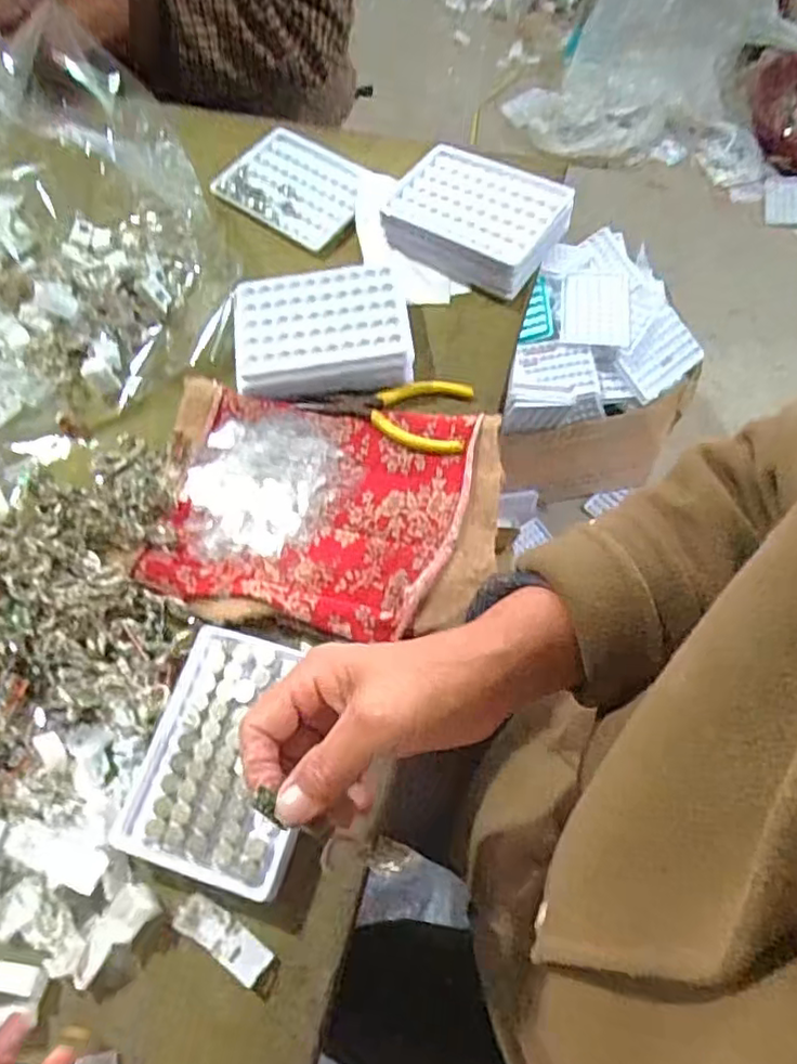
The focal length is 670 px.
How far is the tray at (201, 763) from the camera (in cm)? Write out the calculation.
Opposite edges: (270, 641), (188, 879)
Physical size ~ 14.7 cm
Size in pixels = sqrt((270 - 188)**2 + (879 - 641)**2) = 252 px
Depth = focal length * physical size / size in pixels = 670 * 14.7 / 252 = 39.1 cm
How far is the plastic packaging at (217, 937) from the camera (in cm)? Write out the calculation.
Opposite edges: (176, 907), (271, 983)
Physical size ~ 6.6 cm
Size in pixels = sqrt((271 - 176)**2 + (983 - 907)**2) = 122 px
Depth = focal length * physical size / size in pixels = 670 * 6.6 / 122 = 36.2 cm
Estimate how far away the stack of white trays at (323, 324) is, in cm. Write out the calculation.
Opposite edges: (233, 336), (412, 336)
Physical size ~ 13.3 cm
Size in pixels = 412 - 233 = 179 px
Depth = focal length * physical size / size in pixels = 670 * 13.3 / 179 = 49.8 cm
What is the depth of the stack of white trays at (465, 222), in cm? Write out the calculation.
Opposite edges: (396, 184), (552, 249)
Physical size ~ 13.5 cm
Size in pixels = sqrt((552 - 396)**2 + (249 - 184)**2) = 169 px
Depth = focal length * physical size / size in pixels = 670 * 13.5 / 169 = 53.5 cm
